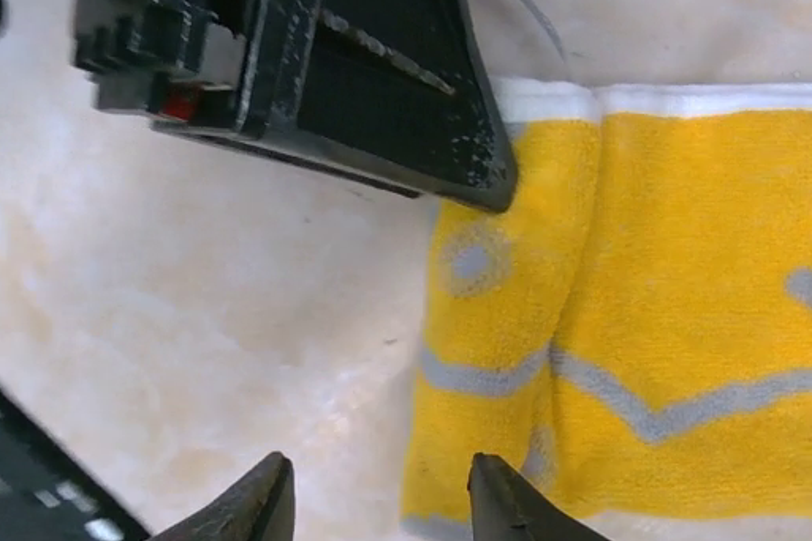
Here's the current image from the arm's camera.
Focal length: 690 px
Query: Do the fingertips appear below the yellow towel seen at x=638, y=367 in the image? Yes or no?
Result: yes
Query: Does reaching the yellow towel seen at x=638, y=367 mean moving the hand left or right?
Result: right
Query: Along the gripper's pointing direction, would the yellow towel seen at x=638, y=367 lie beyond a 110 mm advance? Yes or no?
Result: no
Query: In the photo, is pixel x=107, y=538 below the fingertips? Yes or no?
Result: yes
